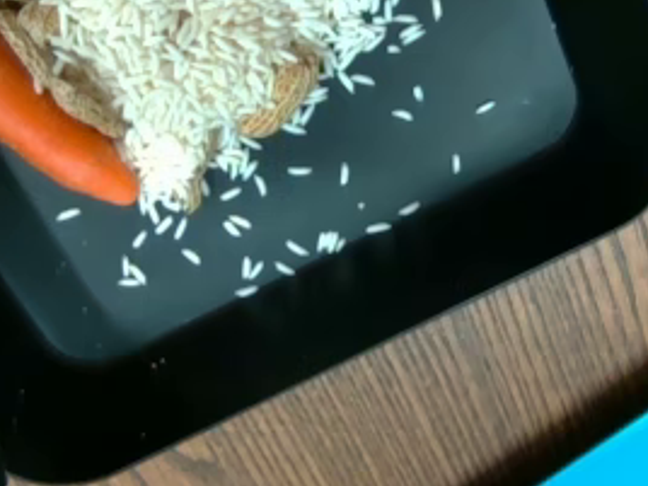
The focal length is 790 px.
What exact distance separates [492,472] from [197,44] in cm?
16.9

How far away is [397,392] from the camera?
249mm

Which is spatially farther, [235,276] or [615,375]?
[615,375]

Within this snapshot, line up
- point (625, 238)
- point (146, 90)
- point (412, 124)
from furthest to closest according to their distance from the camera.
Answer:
1. point (625, 238)
2. point (412, 124)
3. point (146, 90)

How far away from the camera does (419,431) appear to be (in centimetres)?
25.5

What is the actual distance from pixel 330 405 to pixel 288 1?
124 mm

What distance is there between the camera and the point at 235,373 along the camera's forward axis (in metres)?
0.21

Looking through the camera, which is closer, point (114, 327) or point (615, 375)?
point (114, 327)

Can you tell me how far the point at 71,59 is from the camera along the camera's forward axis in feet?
0.60

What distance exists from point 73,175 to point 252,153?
1.79 inches

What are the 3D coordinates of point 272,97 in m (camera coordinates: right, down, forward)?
(-0.013, -0.036, 0.196)

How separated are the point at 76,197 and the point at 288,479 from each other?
0.367ft

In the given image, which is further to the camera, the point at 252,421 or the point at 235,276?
the point at 252,421

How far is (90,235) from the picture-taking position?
0.22 meters

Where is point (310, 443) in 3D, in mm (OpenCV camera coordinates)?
(-4, 62, 253)

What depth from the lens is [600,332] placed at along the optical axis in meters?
0.25

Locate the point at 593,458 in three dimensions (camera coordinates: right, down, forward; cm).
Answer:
(8.8, 7.0, 25.6)

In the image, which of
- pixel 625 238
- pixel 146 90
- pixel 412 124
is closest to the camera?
pixel 146 90

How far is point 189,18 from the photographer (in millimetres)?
182

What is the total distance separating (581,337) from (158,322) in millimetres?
130

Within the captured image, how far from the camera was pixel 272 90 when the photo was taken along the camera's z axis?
195mm

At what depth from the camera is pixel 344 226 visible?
0.732 feet

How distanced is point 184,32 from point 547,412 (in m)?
0.17
